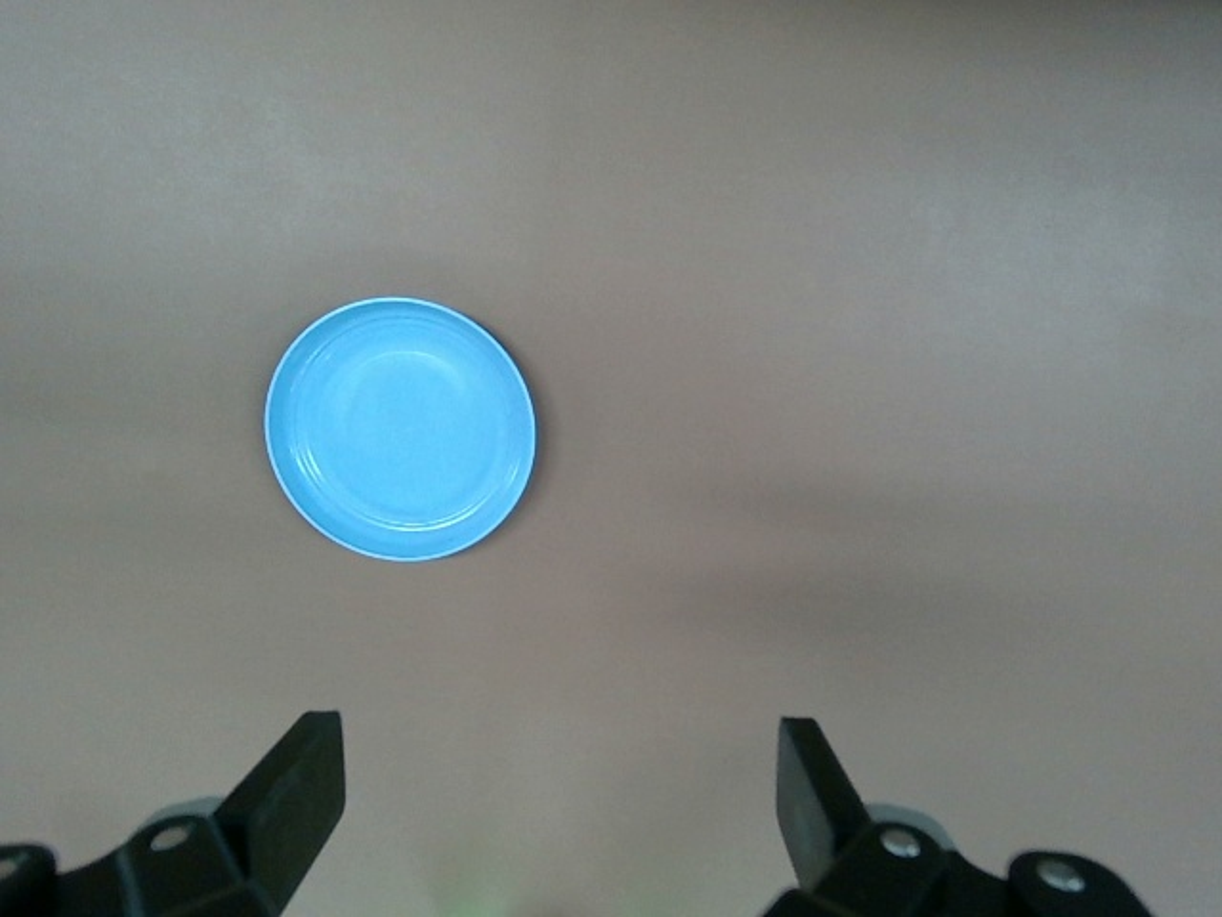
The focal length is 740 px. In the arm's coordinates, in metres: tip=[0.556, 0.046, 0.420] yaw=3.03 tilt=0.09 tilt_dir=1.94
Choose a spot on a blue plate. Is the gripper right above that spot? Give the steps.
Blue plate: pixel (401, 415)
Spot straight below the gripper: (573, 434)
Offset right in the picture ≈ -0.130 m
Offset up in the picture ≈ 0.018 m
Picture right, in the arm's axes = (cos(yaw), sin(yaw)) = (cos(3.03), sin(3.03)) = (-0.994, 0.111)
Picture up, in the arm's axes = (-sin(yaw), cos(yaw)) = (-0.111, -0.994)
Move = offset right × picture right + offset up × picture up = -0.130 × (-0.994, 0.111) + 0.018 × (-0.111, -0.994) = (0.127, -0.032) m
New position = tip + move = (0.556, 0.046) + (0.127, -0.032) = (0.683, 0.014) m
Distance to move = √(0.127² + (-0.032)²) = 0.131 m
Lined up (within 0.02 m)? 0.131 ≥ 0.02, so no
